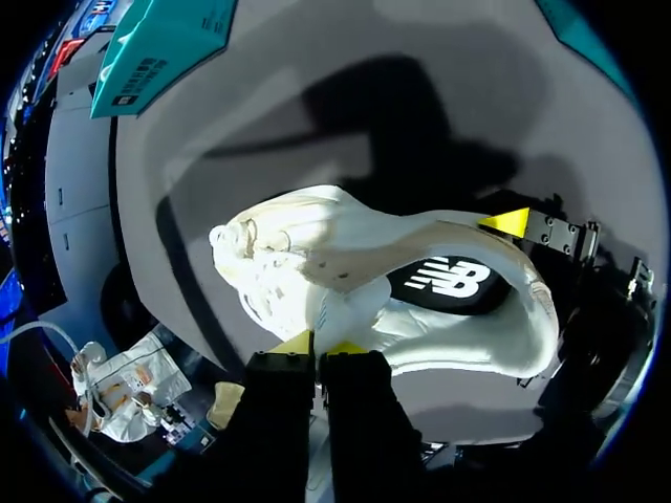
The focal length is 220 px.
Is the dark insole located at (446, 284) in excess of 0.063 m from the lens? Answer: yep
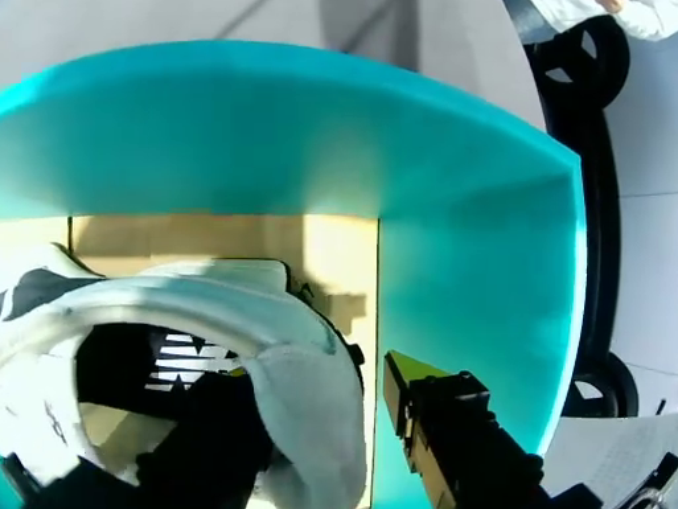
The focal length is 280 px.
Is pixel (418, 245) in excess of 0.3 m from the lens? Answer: nope
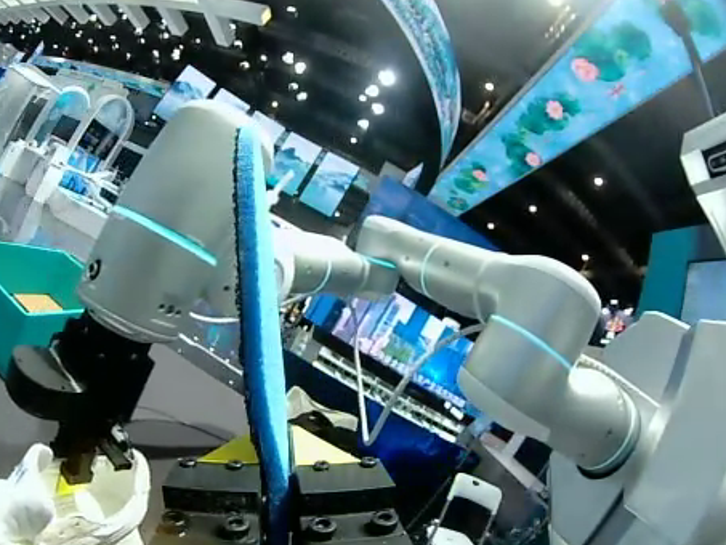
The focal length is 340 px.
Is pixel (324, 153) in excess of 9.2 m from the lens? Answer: nope
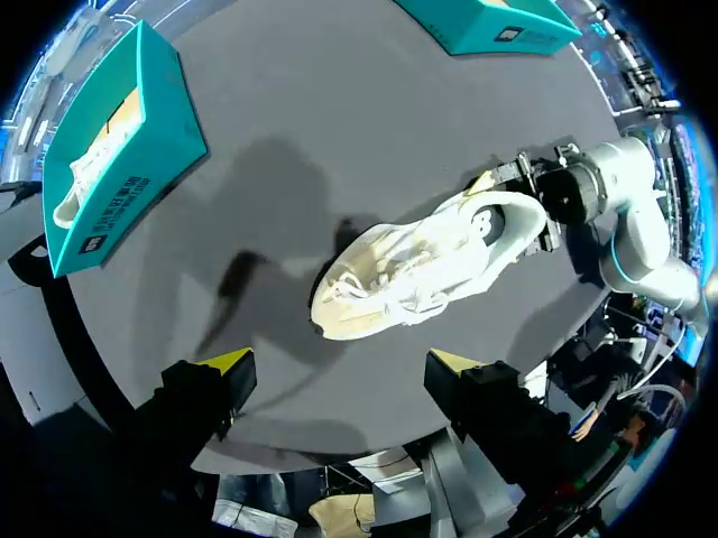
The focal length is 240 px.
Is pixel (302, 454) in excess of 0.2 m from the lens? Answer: yep
